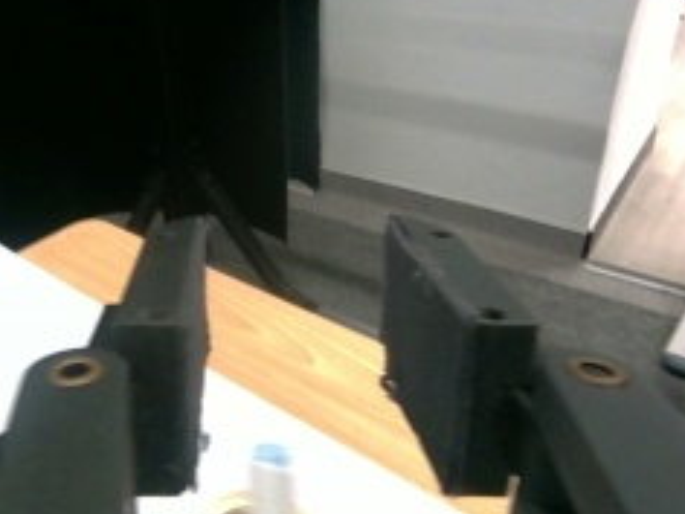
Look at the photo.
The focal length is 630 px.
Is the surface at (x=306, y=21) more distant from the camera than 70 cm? yes
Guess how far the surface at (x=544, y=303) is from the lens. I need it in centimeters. 148.9 cm
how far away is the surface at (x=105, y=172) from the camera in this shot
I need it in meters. 1.193 m
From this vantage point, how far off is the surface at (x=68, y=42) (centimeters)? 100.6 cm
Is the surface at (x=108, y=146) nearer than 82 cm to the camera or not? no
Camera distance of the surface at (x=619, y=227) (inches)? 68.6 in
